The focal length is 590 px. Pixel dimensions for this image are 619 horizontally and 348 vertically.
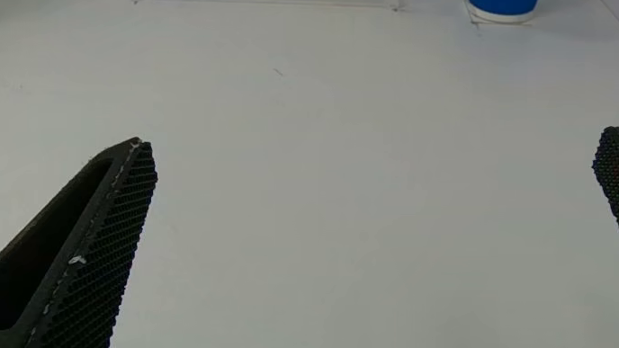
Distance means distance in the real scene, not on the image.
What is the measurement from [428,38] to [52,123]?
28.8cm

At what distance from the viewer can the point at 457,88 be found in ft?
1.355

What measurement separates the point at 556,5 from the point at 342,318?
40.6 centimetres

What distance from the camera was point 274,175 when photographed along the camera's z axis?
1.103 ft

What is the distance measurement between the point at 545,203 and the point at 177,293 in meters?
0.201

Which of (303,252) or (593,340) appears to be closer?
(593,340)

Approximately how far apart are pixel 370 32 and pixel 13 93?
0.269 m

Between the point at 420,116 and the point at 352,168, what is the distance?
0.074 m

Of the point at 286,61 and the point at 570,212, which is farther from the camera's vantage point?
the point at 286,61

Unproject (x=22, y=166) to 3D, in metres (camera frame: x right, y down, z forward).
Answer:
(-0.164, -0.004, 0.341)

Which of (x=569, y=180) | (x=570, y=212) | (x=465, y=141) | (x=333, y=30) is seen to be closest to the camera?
(x=570, y=212)

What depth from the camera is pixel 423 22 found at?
1.628ft

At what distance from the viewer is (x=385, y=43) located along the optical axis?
0.466 m

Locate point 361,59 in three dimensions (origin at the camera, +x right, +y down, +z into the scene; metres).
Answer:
(0.040, -0.087, 0.444)

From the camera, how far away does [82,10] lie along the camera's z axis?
505 millimetres

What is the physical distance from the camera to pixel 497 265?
28.4 cm

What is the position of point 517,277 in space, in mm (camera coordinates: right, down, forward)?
(101, 50, 279)

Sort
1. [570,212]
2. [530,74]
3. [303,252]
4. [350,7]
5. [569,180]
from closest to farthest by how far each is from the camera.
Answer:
1. [303,252]
2. [570,212]
3. [569,180]
4. [530,74]
5. [350,7]

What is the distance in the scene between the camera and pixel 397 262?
0.286 meters

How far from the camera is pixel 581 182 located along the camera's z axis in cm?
33.4

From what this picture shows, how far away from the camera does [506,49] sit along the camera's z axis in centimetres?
46.1

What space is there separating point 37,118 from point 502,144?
0.295 metres

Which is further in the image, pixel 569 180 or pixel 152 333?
pixel 569 180
